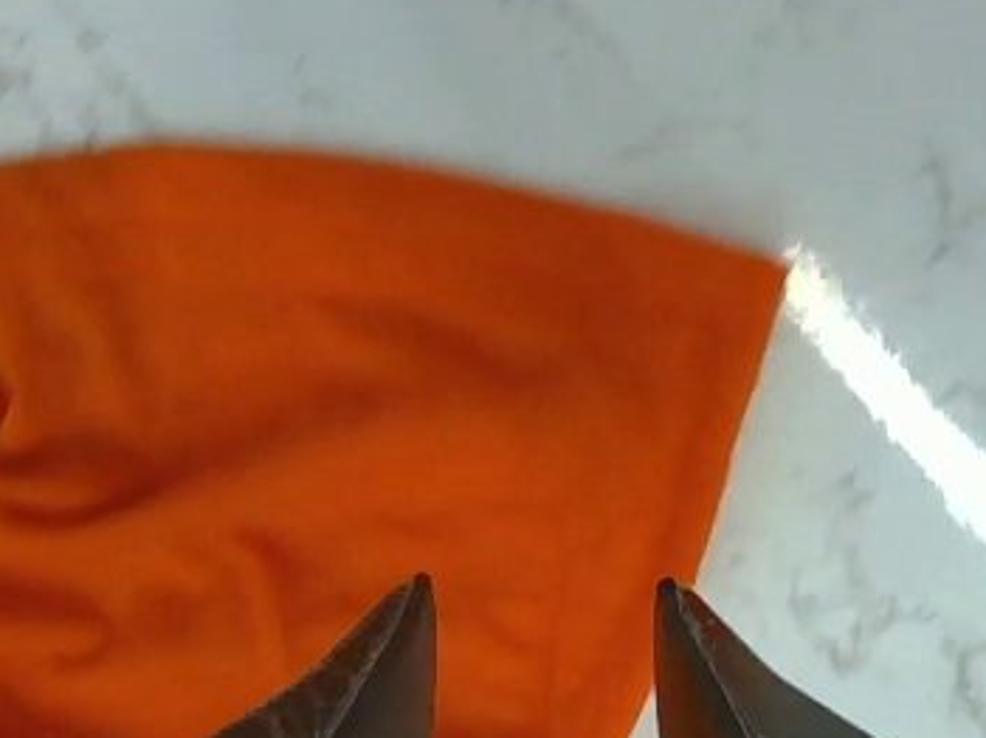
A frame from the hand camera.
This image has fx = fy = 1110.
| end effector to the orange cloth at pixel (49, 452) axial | 4.6 cm. |
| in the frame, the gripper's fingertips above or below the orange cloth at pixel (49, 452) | Below. |
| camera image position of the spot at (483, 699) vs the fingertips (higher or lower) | Lower. |
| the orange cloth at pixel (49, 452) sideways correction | Left by 8.7 cm. |
